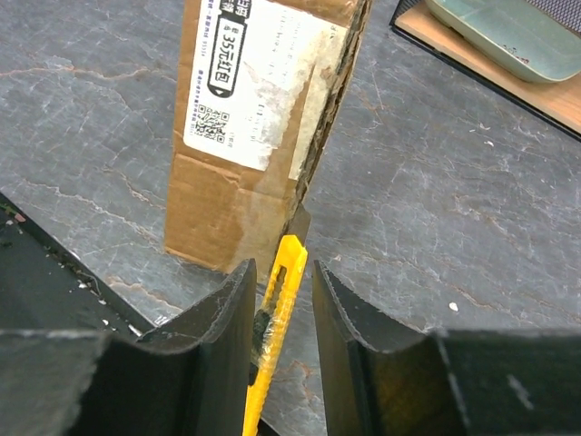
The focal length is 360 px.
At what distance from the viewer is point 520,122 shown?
1.342ft

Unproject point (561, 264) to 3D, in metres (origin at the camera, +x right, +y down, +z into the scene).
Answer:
(0.244, 0.041, 0.315)

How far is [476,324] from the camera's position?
27.3cm

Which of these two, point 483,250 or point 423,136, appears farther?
point 423,136

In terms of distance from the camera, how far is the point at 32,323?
0.730 feet

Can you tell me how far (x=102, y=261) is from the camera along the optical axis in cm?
25.2

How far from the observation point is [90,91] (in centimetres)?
33.0

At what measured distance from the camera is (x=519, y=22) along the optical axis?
1.524 feet

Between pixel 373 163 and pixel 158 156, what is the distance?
0.196 metres

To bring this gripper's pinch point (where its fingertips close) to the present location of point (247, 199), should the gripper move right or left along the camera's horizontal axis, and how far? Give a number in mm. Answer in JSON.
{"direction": "left", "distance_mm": 21}

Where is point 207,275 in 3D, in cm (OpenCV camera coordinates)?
(-5.9, 4.1, 25.9)

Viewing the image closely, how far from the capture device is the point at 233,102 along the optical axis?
0.169 m

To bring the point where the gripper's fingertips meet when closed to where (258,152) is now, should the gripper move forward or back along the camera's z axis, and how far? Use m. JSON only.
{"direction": "forward", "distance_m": 0.031}

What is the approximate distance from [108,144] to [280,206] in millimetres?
192

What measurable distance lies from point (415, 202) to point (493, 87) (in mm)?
223

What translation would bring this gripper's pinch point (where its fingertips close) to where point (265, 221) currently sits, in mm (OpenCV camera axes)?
(-11, -19, 55)

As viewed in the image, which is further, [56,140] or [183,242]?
[56,140]

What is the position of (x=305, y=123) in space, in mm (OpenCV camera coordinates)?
(8, -46, 171)

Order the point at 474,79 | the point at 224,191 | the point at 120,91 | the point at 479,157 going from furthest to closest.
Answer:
the point at 474,79 → the point at 479,157 → the point at 120,91 → the point at 224,191

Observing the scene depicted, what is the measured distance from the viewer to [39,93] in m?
0.319

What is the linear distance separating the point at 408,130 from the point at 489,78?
0.499 ft

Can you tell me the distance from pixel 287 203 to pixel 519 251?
24.3 cm

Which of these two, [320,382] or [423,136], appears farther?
[423,136]

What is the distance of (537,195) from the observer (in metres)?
0.354

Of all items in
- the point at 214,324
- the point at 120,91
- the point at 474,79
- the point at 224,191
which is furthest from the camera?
the point at 474,79

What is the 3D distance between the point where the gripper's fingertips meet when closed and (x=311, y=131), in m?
0.069

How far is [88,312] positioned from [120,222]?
0.070 metres
